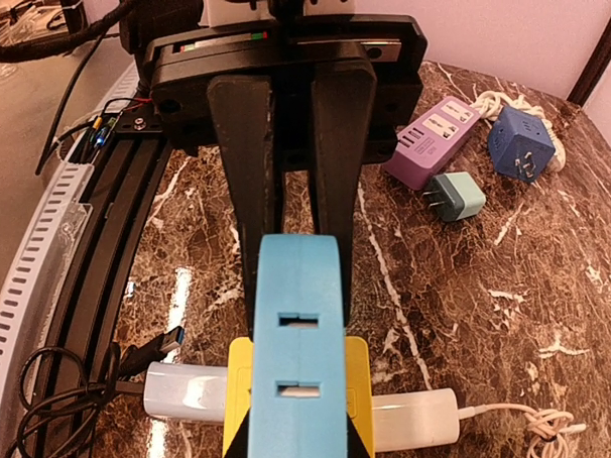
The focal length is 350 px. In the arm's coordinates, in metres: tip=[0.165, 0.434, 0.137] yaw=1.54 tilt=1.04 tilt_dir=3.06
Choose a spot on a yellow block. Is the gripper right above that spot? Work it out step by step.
Yellow block: pixel (241, 348)
Where the gripper would land: (297, 418)
Error right in the picture ≈ -0.021 m
Error up in the picture ≈ 0.030 m
Picture right, in the arm's axes = (cos(yaw), sin(yaw)) = (cos(1.54), sin(1.54)) = (0.031, 1.000)
Picture up, in the arm's axes = (-sin(yaw), cos(yaw)) = (-1.000, 0.031)
Move = error right × picture right + error up × picture up = -0.021 × (0.031, 1.000) + 0.030 × (-1.000, 0.031) = (-0.031, -0.020) m
Goal = tip + move = (0.165, 0.434) + (-0.031, -0.020) = (0.134, 0.414) m
Distance to move = √((-0.031)² + (-0.020)²) = 0.037 m
Lined up (within 0.02 m)? 0.037 ≥ 0.02, so no
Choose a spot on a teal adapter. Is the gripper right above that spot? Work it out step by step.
Teal adapter: pixel (454, 194)
Where the gripper would land: (297, 418)
Error right in the picture ≈ 0.147 m
Error up in the picture ≈ 0.187 m
Picture right, in the arm's axes = (cos(yaw), sin(yaw)) = (cos(1.54), sin(1.54)) = (0.031, 1.000)
Picture up, in the arm's axes = (-sin(yaw), cos(yaw)) = (-1.000, 0.031)
Move = error right × picture right + error up × picture up = 0.147 × (0.031, 1.000) + 0.187 × (-1.000, 0.031) = (-0.182, 0.153) m
Goal = tip + move = (0.165, 0.434) + (-0.182, 0.153) = (-0.017, 0.587) m
Distance to move = √((-0.182)² + 0.153²) = 0.238 m
Lined up (within 0.02 m)? 0.238 ≥ 0.02, so no
